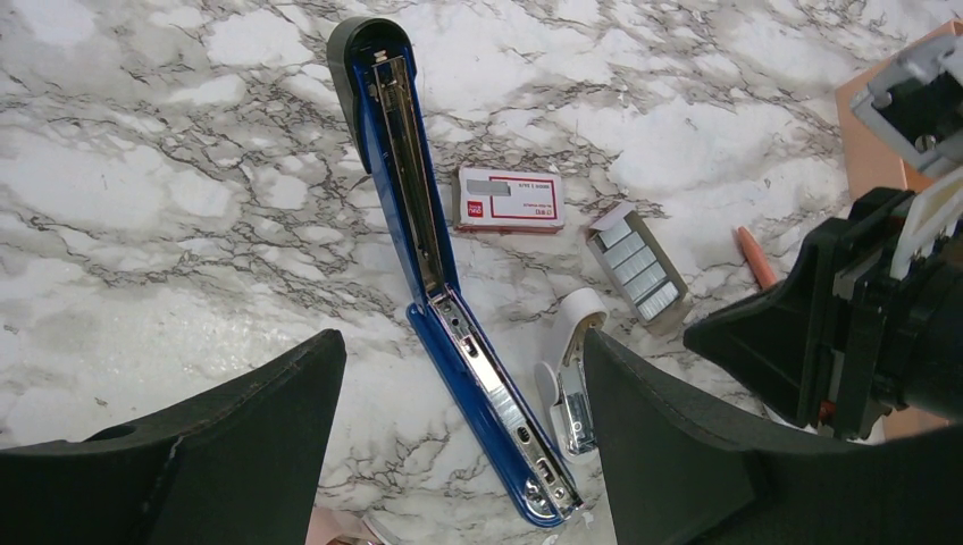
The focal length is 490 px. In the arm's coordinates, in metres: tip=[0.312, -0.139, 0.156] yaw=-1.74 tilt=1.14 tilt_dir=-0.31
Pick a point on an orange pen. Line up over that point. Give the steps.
Orange pen: pixel (751, 246)
Where the gripper would land: (400, 370)
Error right in the image ≈ 0.252 m
Error up in the image ≈ 0.091 m
Image right, in the arm's axes = (cos(yaw), sin(yaw)) = (cos(-1.74), sin(-1.74)) = (-0.168, -0.986)
Image up, in the arm's axes = (-sin(yaw), cos(yaw)) = (0.986, -0.168)
Move = error right × image right + error up × image up = 0.252 × (-0.168, -0.986) + 0.091 × (0.986, -0.168) = (0.047, -0.264) m
Target = tip + move = (0.312, -0.139) + (0.047, -0.264) = (0.359, -0.403) m
Distance to move = √(0.047² + (-0.264)²) = 0.268 m
Lined up to begin with (within 0.02 m)? 0.268 ≥ 0.02, so no
